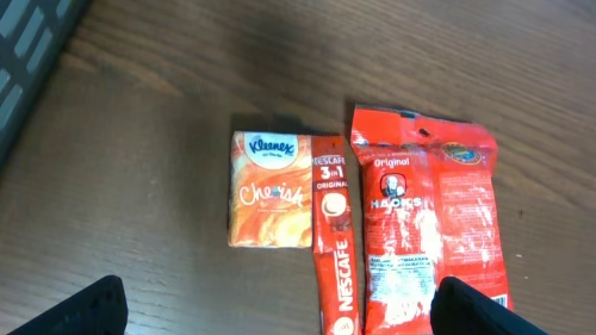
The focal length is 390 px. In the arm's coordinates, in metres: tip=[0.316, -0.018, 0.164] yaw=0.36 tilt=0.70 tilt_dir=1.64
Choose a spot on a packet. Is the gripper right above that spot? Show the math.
Packet: at (424, 155)
Where the gripper would land: (213, 264)
Error right in the image ≈ 0.141 m
Error up in the image ≈ 0.075 m
Image right, in the arm's axes = (cos(yaw), sin(yaw)) = (cos(0.36), sin(0.36)) = (0.936, 0.352)
Image up, in the arm's axes = (-sin(yaw), cos(yaw)) = (-0.352, 0.936)
Move = error right × image right + error up × image up = 0.141 × (0.936, 0.352) + 0.075 × (-0.352, 0.936) = (0.106, 0.120) m
Target = tip + move = (0.316, -0.018) + (0.106, 0.120) = (0.422, 0.102) m
Distance to move = √(0.106² + 0.120²) = 0.160 m
Lined up (within 0.02 m)? 0.160 ≥ 0.02, so no
